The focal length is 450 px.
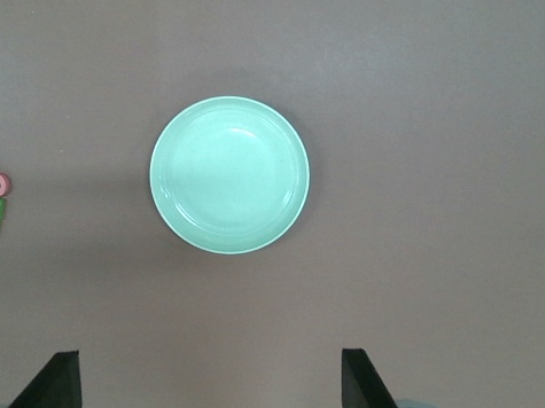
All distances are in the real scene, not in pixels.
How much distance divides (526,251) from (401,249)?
0.17 m

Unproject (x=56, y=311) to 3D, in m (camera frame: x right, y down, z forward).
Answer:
(-0.301, 0.150, 0.599)

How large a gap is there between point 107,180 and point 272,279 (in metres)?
0.26

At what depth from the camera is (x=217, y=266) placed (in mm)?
597

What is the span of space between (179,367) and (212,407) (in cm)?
7.9

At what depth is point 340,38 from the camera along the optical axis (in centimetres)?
54.6

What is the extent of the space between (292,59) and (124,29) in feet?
0.69

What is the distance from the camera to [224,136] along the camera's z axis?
0.56 metres

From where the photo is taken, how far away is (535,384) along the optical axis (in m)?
0.65

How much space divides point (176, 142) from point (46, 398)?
1.504 ft

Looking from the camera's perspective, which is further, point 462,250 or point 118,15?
point 462,250

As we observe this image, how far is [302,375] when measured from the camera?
635 millimetres

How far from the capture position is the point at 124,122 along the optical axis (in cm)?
55.3

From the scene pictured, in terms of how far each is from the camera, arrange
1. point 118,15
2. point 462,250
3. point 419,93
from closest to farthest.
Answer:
1. point 118,15
2. point 419,93
3. point 462,250

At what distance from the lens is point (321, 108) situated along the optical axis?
0.56 meters

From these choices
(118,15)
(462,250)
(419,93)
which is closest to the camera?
(118,15)

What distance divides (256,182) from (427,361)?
0.35 metres

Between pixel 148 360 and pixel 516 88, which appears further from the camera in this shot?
pixel 148 360

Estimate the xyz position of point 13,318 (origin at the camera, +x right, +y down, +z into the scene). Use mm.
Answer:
(-365, 161, 598)

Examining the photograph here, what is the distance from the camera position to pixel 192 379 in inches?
24.77

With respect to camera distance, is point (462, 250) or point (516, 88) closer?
point (516, 88)

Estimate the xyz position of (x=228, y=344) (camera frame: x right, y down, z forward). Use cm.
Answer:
(-6.2, 19.6, 62.0)

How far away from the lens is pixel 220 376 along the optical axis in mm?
630
